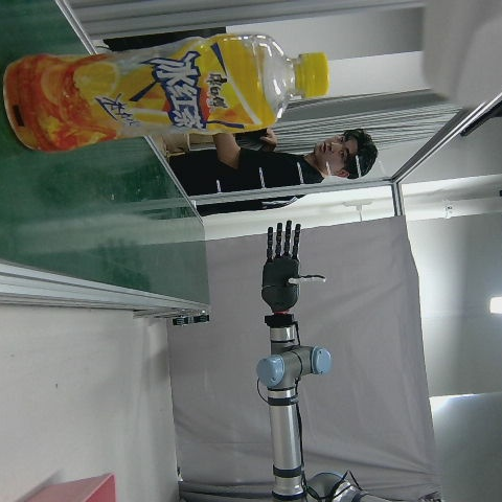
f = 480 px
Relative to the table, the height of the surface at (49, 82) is 1.2 inches.
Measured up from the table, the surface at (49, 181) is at 0.0 inches.
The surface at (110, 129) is 2.4 inches above the table.
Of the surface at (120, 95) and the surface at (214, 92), the surface at (120, 95) is lower.
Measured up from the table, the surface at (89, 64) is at 2.2 inches.
